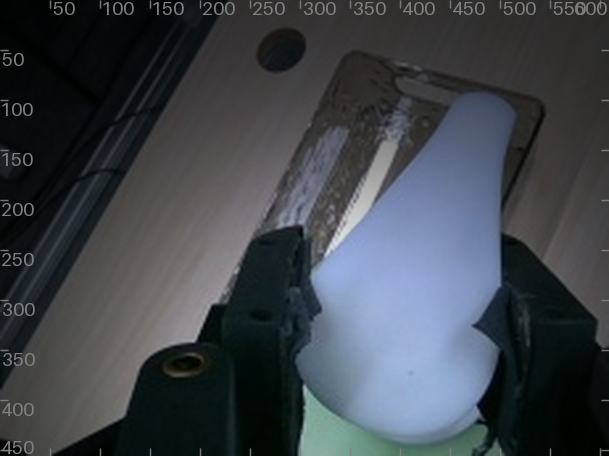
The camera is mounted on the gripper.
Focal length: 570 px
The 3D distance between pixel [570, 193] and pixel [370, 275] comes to 380 mm.
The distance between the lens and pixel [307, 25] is 554 mm.
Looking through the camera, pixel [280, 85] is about 540 mm away.
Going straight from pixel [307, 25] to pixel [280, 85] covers 68 mm.
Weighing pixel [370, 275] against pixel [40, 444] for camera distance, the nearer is pixel [370, 275].
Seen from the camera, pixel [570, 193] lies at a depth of 427 mm.
